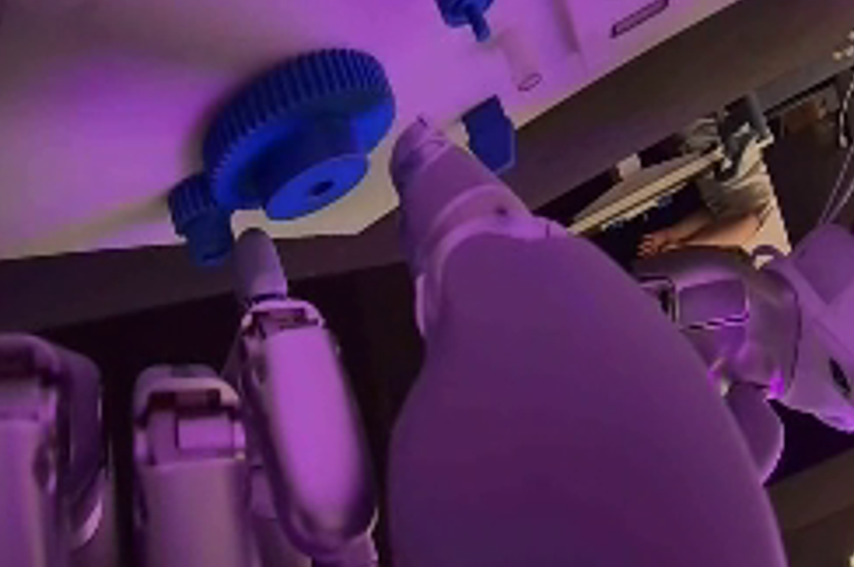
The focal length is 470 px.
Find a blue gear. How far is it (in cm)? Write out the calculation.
Position in the image: (302, 131)
Edges: (212, 180), (391, 91)
Size in the image = √((391 - 212)² + (180 - 91)²) = 200 px
True size ≈ 5.7 cm
Depth = focal length × true size / size in the image = 470 × 5.7 / 200 = 13.4 cm
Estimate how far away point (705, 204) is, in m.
1.551
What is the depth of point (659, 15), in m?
0.160
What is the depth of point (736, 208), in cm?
140.6
